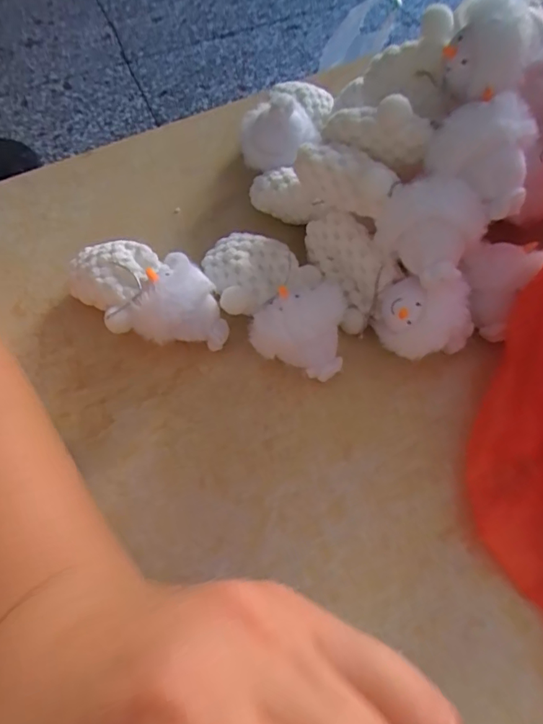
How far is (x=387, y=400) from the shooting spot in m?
0.22

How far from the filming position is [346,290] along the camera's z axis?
0.764 feet

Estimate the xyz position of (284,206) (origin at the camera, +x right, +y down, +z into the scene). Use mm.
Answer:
(7, -82, 260)

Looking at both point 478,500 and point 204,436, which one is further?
point 204,436

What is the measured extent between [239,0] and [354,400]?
236.8cm

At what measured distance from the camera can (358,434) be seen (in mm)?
214

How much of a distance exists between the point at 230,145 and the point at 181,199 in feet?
0.17

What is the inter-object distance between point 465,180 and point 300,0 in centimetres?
210.9

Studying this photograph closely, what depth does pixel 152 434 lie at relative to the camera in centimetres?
21.9

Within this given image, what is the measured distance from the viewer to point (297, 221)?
10.48 inches

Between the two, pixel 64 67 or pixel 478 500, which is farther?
pixel 64 67

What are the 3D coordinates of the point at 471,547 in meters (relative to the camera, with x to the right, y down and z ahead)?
(0.077, 0.071, 0.188)

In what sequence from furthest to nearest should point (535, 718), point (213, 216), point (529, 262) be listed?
point (213, 216) → point (529, 262) → point (535, 718)

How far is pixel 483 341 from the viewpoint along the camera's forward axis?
0.23 metres

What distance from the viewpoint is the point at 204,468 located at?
0.688ft

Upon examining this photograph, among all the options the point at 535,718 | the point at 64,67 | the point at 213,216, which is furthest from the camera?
the point at 64,67

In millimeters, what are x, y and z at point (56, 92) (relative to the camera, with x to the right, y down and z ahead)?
(-776, -970, 1767)

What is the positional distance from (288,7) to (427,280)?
2.08 m

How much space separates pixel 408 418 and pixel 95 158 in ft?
0.84

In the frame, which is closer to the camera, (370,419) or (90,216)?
(370,419)

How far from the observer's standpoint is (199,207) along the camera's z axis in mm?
291

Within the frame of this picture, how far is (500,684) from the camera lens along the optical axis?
0.17 metres

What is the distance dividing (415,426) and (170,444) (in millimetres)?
108
